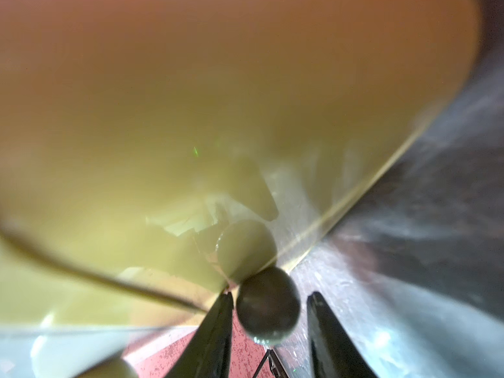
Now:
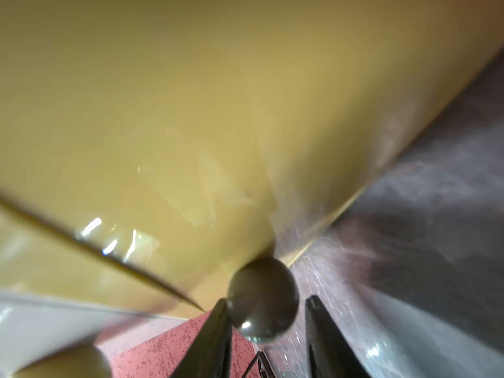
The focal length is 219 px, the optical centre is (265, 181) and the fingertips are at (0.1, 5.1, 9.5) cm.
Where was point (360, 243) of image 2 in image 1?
[354, 247]
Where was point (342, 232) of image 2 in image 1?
[337, 239]
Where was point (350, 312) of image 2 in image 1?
[349, 309]
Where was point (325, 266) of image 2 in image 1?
[324, 268]
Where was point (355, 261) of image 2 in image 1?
[352, 262]
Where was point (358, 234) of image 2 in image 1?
[352, 239]
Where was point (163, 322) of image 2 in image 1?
[179, 331]
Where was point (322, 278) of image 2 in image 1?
[322, 279]
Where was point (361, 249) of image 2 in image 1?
[356, 253]
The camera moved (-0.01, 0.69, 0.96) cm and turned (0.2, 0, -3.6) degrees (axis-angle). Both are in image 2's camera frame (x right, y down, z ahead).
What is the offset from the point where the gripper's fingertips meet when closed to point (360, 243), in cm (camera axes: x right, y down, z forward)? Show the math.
Match in image 1: (354, 247)
Lens distortion: small
With the camera's turn undone = (354, 247) rotated by (-0.2, 0, 3.6) degrees = (350, 253)
Shift in x = 350 - 360 = -10 px
Pixels from centre = 350 - 265 = 85 px
Depth = (focal length · move right - pixels from centre · move ahead) / shift = (219 · (-0.01) - 85 · 0.96) / (-10) = (-2.19 - 81.6) / (-10) = -83.79 / (-10) = 8.4 cm
Right of the camera ≈ 3.6 cm
Down from the camera ≈ 2.2 cm
Offset = (right, down, depth) - fingertips = (3.6, 2.2, 8.4) - (0.1, 5.1, 9.5) = (3.5, -2.9, -1.1) cm
Between the fingers? no
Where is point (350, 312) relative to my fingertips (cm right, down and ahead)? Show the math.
Match in image 1: (349, 309)
Lens distortion: small
With the camera's turn undone = (349, 309) rotated by (-0.2, 0, 3.6) degrees = (341, 315)
Shift in x = 341 - 350 = -9 px, too small to triangulate
Estimated depth ≈ 9.9 cm
Right of the camera ≈ 3.9 cm
Down from the camera ≈ 5.6 cm
Offset = (right, down, depth) - fingertips = (3.9, 5.6, 9.9) - (0.1, 5.1, 9.5) = (3.8, 0.5, 0.4) cm
Between the fingers? maybe
